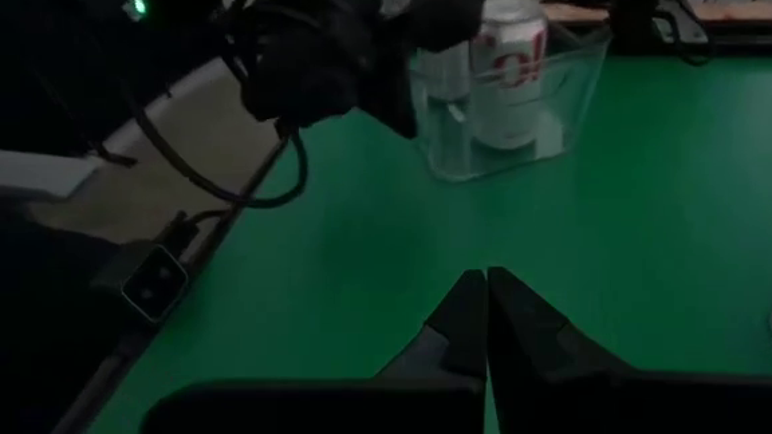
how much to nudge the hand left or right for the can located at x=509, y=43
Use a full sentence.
Lining my fingers up with the can located at x=509, y=43 takes a sideways move of 5.1 centimeters to the right.

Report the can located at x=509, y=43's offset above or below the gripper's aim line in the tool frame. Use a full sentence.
In the gripper's frame, the can located at x=509, y=43 sits relative to its pointing line, up or down, at 6.1 centimeters up.

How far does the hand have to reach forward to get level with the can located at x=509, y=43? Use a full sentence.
The remaining forward travel before the fingers are even with the can located at x=509, y=43 is 27.8 centimeters.

